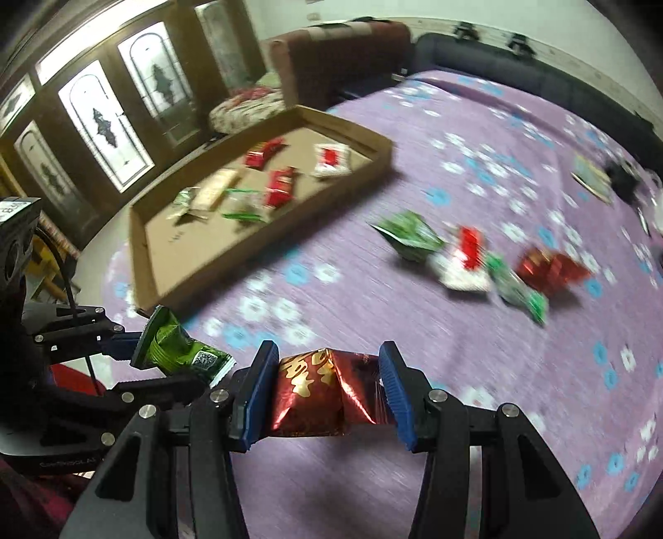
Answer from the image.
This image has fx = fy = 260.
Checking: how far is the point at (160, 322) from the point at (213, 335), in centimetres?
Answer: The distance is about 6.5 cm.
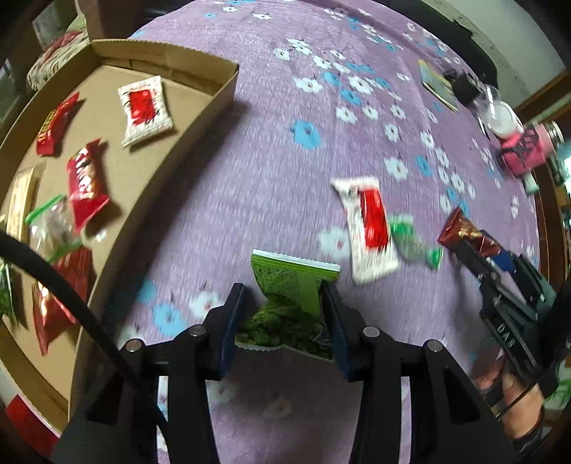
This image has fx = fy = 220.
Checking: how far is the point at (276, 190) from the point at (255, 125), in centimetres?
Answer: The distance is about 5.5 cm.
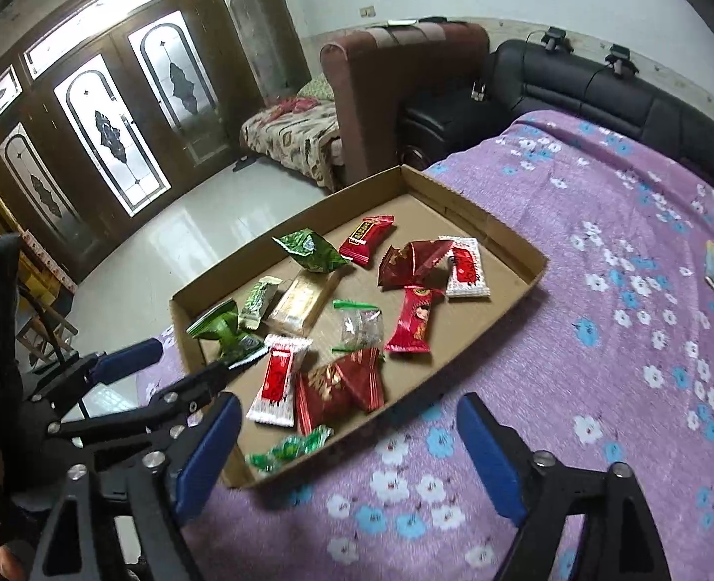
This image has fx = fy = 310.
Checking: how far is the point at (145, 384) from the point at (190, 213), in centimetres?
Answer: The distance is about 240.4 cm.
